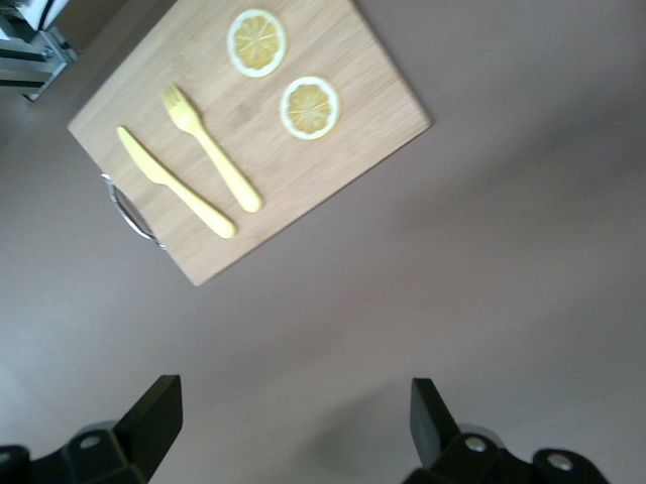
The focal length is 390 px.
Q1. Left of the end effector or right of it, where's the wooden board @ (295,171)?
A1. Left for the wooden board @ (295,171).

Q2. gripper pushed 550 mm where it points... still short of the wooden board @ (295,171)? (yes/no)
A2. no

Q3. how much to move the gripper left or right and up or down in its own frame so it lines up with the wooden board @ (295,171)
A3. The gripper should go 19 mm to the left and 106 mm up.

